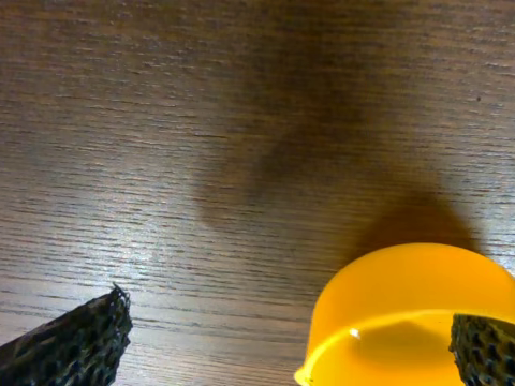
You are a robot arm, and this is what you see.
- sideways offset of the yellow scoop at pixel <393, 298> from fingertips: 2.5 cm right.
